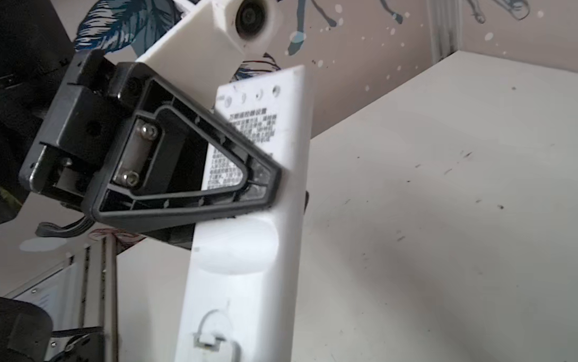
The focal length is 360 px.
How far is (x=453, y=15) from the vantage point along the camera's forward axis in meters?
0.697

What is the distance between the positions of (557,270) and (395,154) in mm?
250

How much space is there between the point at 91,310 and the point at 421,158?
19.49 inches

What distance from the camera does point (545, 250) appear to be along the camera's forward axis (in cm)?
32.5

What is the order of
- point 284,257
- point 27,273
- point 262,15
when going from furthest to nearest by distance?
point 27,273 → point 262,15 → point 284,257

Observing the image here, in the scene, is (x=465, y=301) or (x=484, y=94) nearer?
(x=465, y=301)

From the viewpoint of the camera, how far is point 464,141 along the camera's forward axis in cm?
48.1

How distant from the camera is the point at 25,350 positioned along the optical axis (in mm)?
295

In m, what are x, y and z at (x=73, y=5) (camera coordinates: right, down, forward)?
(-0.291, -0.221, 0.501)

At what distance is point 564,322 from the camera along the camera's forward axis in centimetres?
27.4

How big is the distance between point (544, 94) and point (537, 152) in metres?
0.128

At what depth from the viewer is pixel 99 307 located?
491 mm

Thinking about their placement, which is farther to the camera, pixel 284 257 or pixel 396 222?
pixel 396 222

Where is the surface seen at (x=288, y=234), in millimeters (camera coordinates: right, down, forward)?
(0, 19, 134)

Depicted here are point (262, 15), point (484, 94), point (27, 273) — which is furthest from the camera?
point (27, 273)

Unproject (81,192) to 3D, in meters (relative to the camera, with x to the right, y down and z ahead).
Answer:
(-0.093, 0.005, 0.162)

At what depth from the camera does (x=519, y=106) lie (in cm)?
49.7

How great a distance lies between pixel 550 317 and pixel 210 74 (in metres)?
0.310

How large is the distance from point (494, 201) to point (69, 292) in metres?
0.595

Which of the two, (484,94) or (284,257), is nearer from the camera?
(284,257)

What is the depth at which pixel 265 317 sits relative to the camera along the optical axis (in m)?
0.125

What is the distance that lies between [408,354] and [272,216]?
0.234m

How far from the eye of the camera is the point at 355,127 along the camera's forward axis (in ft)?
2.001
